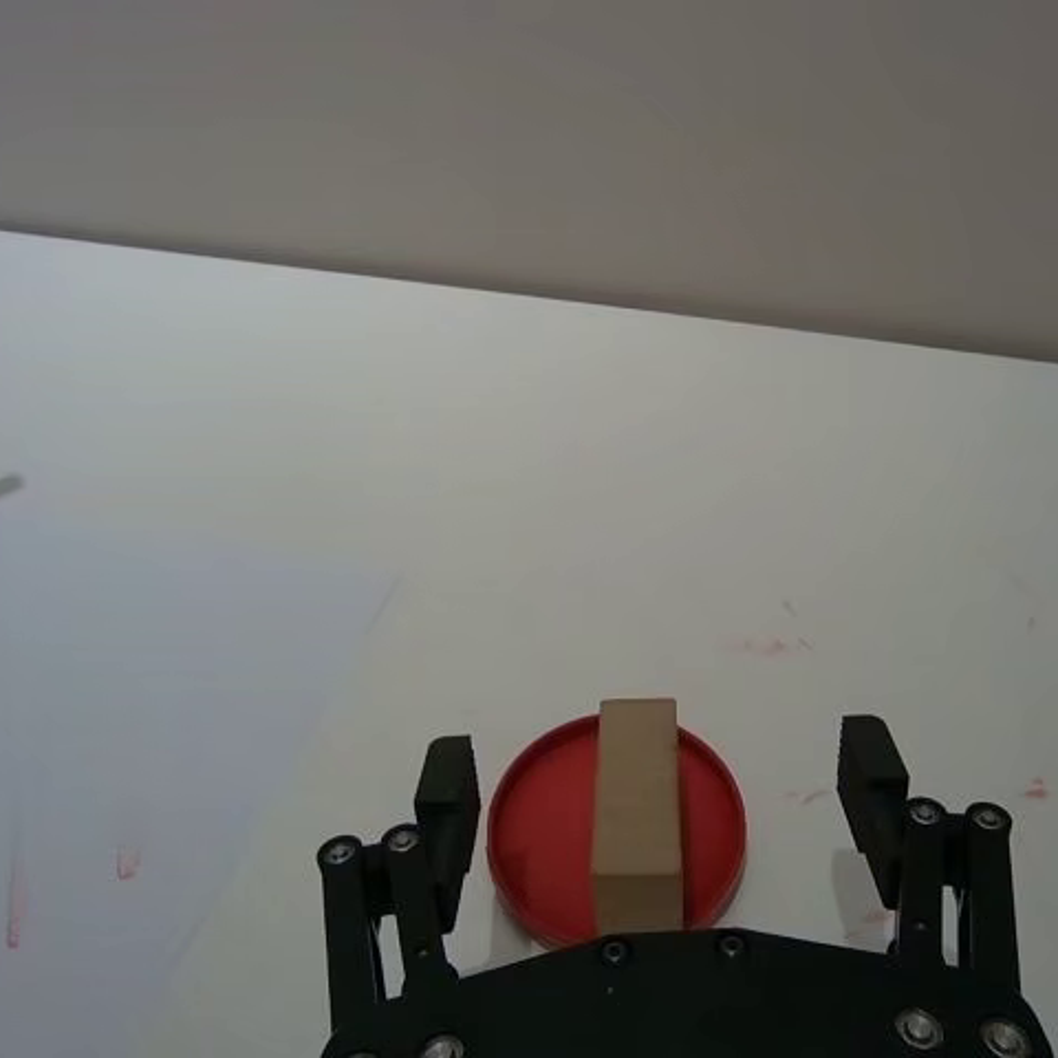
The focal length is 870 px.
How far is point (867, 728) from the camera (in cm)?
17.1
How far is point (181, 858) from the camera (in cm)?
21.4
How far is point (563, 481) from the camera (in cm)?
32.4
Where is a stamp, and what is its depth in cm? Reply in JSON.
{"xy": [638, 805], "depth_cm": 17.6}
